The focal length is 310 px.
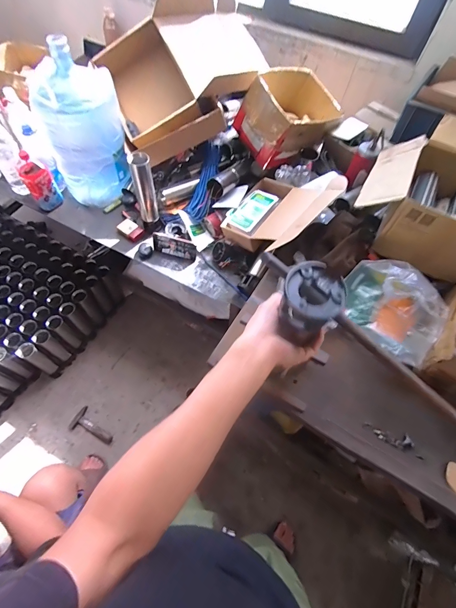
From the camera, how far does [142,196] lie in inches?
42.26

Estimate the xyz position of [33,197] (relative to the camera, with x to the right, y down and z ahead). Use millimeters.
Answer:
(-729, -401, 1170)

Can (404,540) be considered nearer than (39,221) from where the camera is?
Yes

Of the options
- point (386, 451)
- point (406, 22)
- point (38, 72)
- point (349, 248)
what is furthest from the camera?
point (406, 22)

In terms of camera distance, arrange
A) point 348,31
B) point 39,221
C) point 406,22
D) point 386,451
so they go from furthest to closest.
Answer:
point 39,221 > point 348,31 > point 406,22 > point 386,451

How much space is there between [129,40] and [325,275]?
3.763 feet

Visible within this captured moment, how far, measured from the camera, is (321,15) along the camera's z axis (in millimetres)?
1340

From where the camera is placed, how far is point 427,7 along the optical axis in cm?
115.1

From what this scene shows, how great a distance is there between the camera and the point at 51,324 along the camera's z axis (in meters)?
1.342

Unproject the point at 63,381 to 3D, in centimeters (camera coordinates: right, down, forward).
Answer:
(-80.5, 38.1, 152.1)

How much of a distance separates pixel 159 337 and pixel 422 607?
4.735ft

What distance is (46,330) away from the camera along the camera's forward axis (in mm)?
1333

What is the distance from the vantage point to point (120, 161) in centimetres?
119.9

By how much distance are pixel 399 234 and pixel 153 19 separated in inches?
45.54

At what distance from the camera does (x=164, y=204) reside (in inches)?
48.09

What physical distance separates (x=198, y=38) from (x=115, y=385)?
1.527 m

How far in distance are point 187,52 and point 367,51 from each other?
2.532 feet

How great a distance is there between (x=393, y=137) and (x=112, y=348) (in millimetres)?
1532

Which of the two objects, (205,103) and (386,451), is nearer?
(386,451)

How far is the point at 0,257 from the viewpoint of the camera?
1507 millimetres

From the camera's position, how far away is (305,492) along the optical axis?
136.9cm

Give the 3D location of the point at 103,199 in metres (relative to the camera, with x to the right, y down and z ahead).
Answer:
(-0.503, -0.423, 1.253)
